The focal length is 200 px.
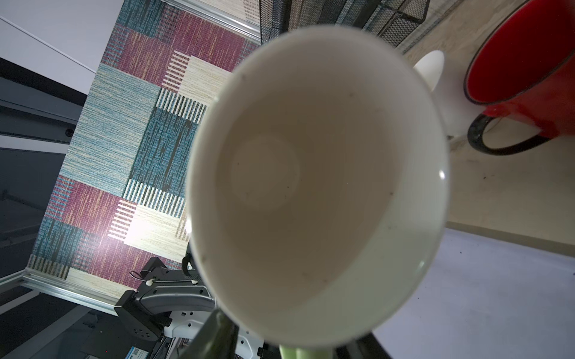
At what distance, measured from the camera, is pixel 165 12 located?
2.381ft

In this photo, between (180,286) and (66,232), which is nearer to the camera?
(180,286)

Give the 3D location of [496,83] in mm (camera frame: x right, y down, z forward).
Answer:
(209, -87, 199)

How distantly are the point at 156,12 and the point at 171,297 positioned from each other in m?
0.878

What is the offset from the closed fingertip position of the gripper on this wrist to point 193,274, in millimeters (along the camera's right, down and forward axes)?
(-151, 103, 244)

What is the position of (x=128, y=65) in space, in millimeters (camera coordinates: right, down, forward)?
(-551, -370, 716)

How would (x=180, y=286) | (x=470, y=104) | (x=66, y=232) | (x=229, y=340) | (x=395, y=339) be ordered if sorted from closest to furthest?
(x=229, y=340) → (x=470, y=104) → (x=395, y=339) → (x=180, y=286) → (x=66, y=232)

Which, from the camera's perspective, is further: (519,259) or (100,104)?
(100,104)

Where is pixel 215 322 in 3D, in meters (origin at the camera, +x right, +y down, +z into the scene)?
(-0.023, 0.046, 0.067)

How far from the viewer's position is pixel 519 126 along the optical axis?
223 millimetres

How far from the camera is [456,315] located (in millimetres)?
222

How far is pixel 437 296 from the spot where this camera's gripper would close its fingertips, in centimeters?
26.0

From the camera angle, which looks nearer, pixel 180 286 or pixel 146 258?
pixel 180 286

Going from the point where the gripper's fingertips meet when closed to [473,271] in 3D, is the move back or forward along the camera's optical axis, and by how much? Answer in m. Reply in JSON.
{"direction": "forward", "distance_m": 0.125}

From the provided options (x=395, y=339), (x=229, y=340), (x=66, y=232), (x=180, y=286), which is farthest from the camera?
(x=66, y=232)

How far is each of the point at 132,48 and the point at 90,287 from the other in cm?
80.6

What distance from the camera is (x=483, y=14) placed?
0.327m

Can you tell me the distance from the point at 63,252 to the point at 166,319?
635 mm

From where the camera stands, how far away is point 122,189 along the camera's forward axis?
71.6 centimetres

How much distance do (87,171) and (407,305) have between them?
97.6 centimetres

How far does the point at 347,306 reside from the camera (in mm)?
68

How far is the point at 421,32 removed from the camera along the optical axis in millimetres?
492

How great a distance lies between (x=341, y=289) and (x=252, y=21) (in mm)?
855

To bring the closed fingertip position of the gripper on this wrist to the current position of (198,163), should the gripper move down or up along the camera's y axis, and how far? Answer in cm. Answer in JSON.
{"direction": "up", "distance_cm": 5.3}

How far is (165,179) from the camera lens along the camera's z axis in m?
0.729

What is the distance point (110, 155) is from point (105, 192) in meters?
0.124

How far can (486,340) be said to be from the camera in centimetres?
19.0
